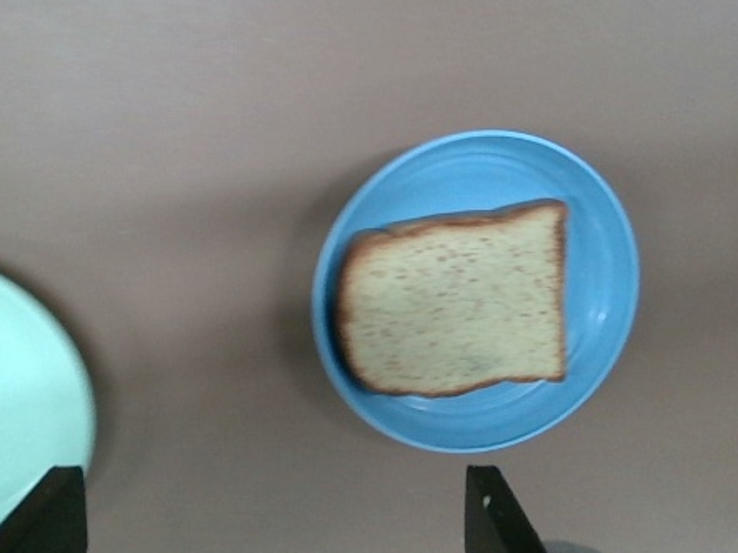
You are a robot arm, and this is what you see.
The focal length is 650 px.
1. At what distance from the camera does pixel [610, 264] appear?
41.3 cm.
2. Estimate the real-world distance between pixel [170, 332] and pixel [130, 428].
6.7 cm.
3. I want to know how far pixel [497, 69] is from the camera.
38.1 cm.
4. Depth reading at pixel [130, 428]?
39.2 cm.
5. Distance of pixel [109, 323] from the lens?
37.2 cm.
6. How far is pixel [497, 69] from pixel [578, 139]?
6.9 cm.
